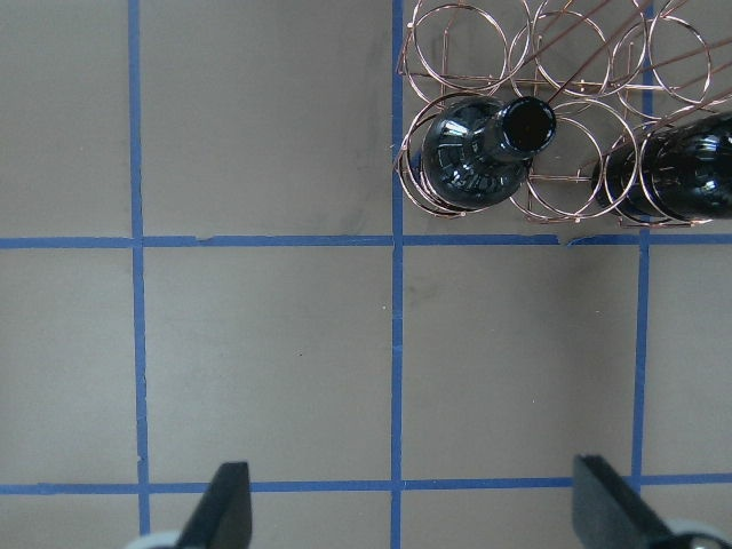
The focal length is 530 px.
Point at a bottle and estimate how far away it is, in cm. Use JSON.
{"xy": [482, 143], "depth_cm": 29.1}
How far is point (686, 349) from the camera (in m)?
0.517
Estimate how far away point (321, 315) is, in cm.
50.6
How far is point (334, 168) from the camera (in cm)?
49.7
